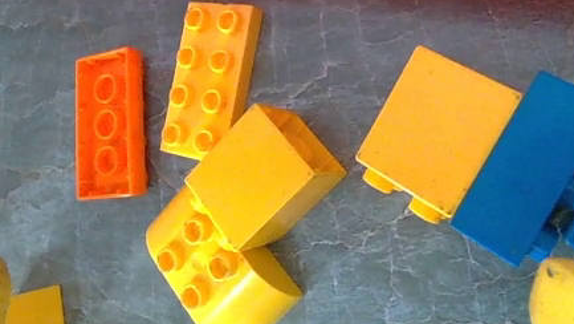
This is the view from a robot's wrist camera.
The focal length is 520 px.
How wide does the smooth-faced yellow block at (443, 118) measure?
30mm
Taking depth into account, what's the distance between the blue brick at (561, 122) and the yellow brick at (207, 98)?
123mm
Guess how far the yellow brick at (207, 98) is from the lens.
204mm
